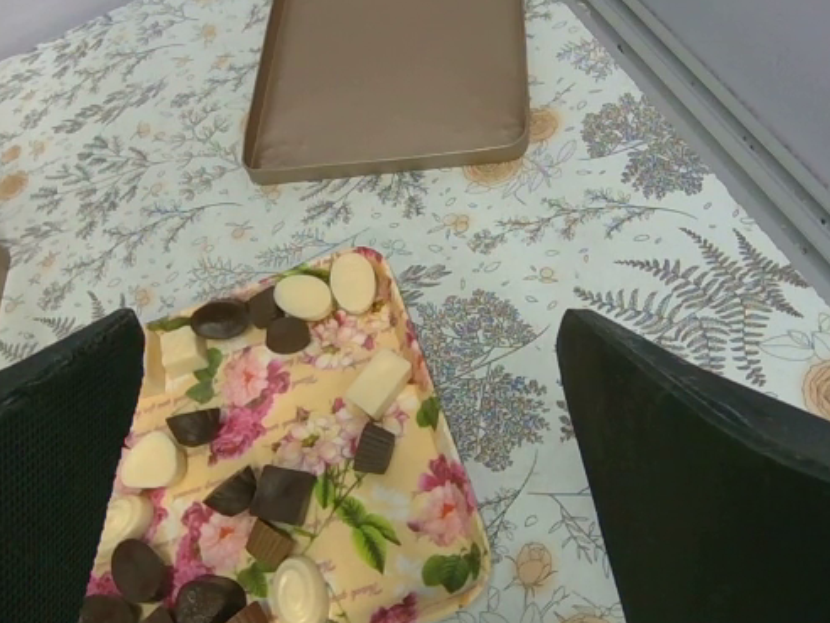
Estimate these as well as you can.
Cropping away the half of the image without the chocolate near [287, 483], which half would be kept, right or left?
Left
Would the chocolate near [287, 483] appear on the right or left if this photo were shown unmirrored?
Left
